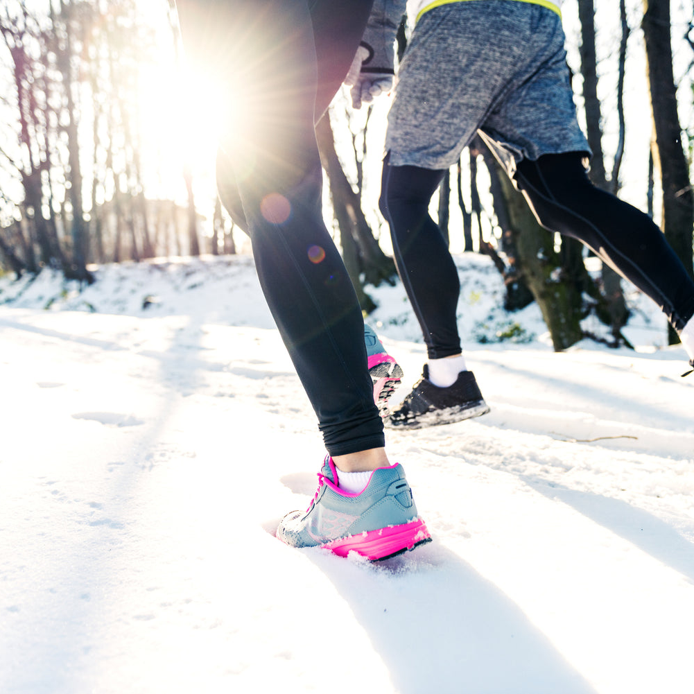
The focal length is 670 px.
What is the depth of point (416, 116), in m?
1.53
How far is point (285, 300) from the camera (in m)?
1.05
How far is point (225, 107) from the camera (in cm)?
108.1
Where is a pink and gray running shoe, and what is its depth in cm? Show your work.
Location: (358, 517)
Endpoints: (278, 523), (417, 513)
Size in pixels = √((417 - 278)² + (523 - 513)²) = 139 px
True size ≈ 21.2 cm
Depth = focal length × true size / size in pixels = 670 × 21.2 / 139 = 102.2 cm
